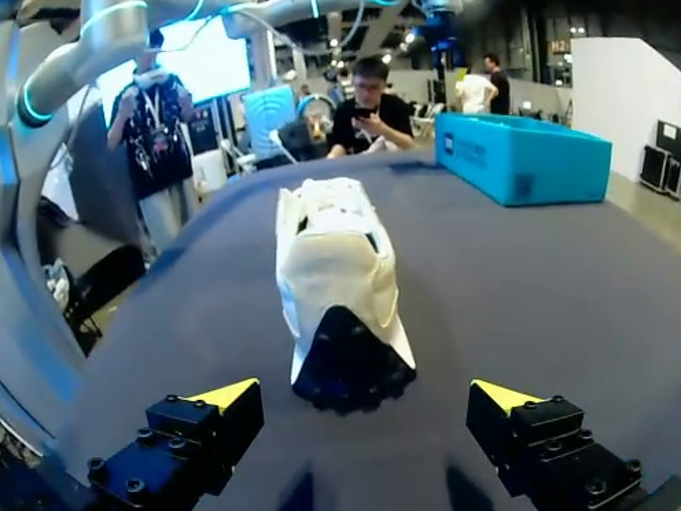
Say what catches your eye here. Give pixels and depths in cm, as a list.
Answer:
- grey shoe (335, 286): 15.3 cm

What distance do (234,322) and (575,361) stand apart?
0.329 meters

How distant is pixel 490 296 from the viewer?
0.259 meters

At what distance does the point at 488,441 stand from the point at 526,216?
0.430 meters

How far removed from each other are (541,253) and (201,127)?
5.276 metres

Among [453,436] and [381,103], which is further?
[381,103]

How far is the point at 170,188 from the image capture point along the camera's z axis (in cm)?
134.3

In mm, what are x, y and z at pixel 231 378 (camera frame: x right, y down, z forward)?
(-97, 103, 221)

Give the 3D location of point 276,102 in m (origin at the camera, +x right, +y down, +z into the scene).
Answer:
(-0.756, -1.757, 2.929)

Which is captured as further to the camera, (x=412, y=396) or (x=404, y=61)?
(x=404, y=61)

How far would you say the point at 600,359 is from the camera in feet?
0.521

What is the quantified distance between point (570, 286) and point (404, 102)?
159.7 cm

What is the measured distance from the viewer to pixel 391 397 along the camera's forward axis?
0.608 feet

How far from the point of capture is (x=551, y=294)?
242mm

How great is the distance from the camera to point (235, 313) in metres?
0.299

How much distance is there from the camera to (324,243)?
0.150m

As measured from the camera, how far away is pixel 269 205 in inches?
23.62

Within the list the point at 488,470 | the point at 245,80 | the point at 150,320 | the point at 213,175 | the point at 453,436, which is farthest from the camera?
the point at 213,175
